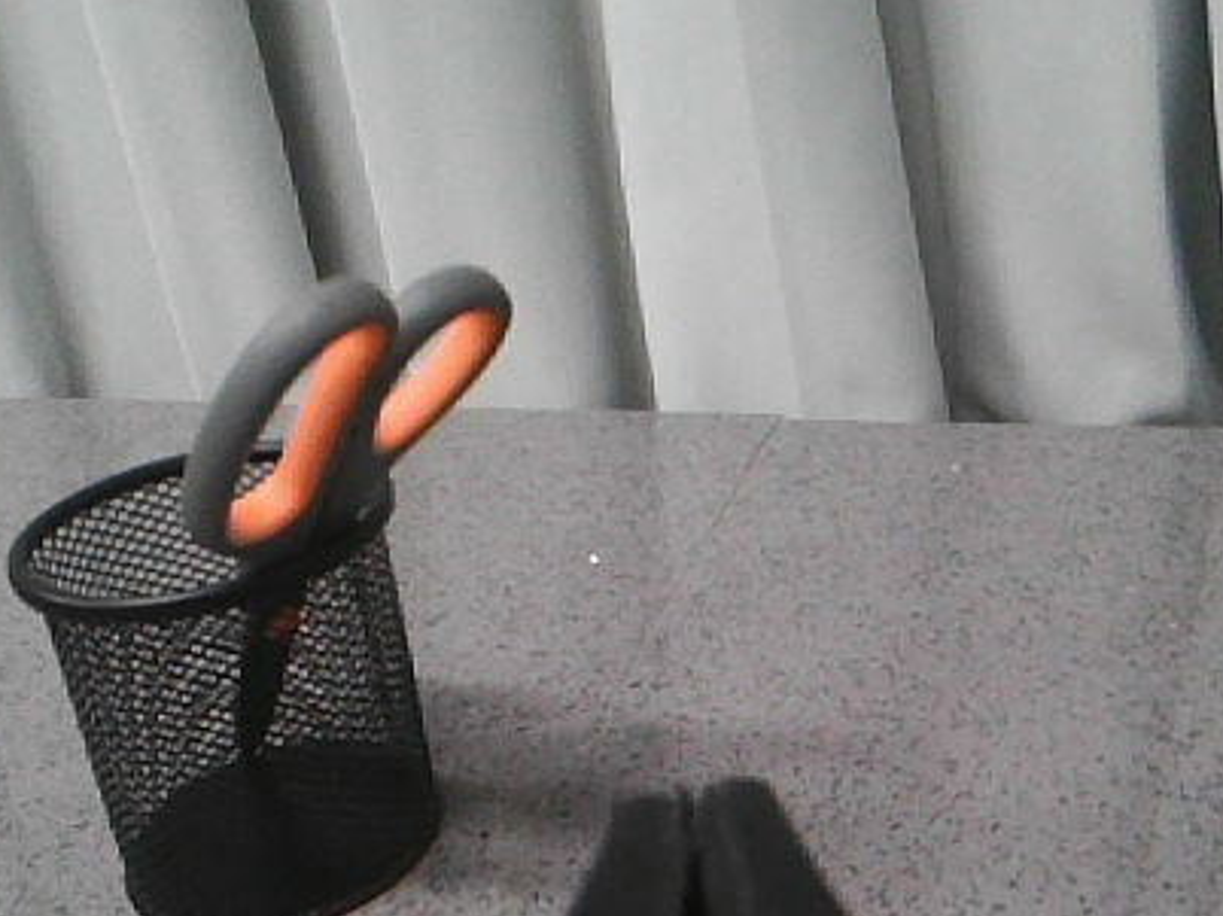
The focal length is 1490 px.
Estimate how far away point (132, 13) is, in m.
0.648
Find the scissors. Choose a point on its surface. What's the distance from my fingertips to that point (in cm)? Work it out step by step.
Where the fingertips would meet: pixel (708, 899), depth ≈ 11.7 cm
Scissors: pixel (372, 403), depth ≈ 30.6 cm
Ahead = object depth - fingertip depth = 30.6 - 11.7 = 18.9 cm
Right of the fingertips ≈ -6.8 cm
Down from the fingertips ≈ -5.1 cm
Total distance = √(ahead² + right² + down²) = √(18.9² + (-6.8)² + (-5.1)²) = 20.7 cm
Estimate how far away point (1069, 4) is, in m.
0.583
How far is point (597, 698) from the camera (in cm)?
45.1
